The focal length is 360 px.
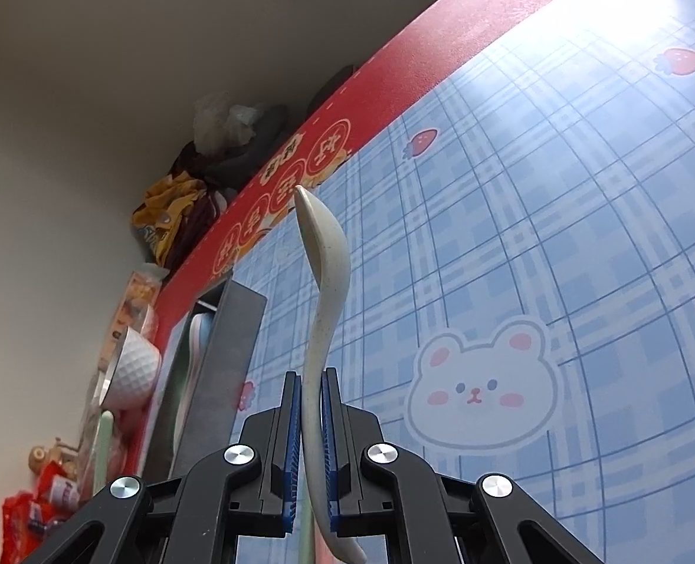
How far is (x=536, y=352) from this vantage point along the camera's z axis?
115 millimetres

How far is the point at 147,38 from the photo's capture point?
35.21 inches

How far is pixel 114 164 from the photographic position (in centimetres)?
104.7

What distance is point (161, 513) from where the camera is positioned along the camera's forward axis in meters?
0.059

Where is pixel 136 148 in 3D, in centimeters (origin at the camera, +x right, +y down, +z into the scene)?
(-77.8, -51.8, 114.2)

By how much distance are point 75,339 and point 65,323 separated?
0.054 m

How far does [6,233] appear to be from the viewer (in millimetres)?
685

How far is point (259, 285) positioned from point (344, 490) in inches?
10.88

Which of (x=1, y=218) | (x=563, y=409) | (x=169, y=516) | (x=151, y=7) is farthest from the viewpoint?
(x=151, y=7)

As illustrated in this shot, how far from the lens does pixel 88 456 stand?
1.389 feet

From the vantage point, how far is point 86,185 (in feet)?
3.081

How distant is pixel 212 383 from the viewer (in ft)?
0.815

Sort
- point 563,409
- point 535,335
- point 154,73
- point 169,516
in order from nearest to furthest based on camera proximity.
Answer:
point 169,516
point 563,409
point 535,335
point 154,73

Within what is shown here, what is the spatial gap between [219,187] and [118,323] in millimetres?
478

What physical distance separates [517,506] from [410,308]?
0.394 feet

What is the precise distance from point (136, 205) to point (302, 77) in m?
0.697

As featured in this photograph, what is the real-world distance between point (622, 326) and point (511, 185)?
0.088 m

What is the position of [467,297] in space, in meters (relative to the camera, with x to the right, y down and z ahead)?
(0.052, 0.006, 0.152)

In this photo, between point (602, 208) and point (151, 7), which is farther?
point (151, 7)

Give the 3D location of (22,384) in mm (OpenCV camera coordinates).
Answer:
(-774, 242, 590)

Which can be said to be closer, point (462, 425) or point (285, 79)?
point (462, 425)

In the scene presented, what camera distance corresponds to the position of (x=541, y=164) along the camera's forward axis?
14.7 centimetres

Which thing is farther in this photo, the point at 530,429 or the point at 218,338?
the point at 218,338
